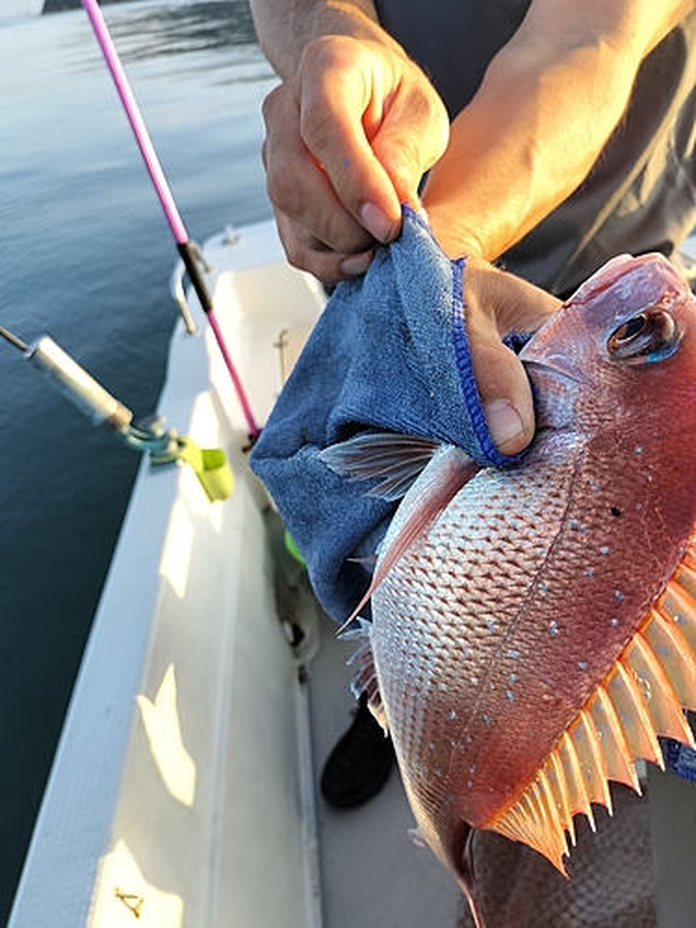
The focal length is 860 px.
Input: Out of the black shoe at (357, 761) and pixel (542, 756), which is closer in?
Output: Pixel (542, 756)
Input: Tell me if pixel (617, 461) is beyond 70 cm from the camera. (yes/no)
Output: No
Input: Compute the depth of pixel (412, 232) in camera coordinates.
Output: 57.7 cm
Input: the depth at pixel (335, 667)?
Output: 133.3 cm
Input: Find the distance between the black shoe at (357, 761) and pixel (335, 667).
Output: 20.4 cm
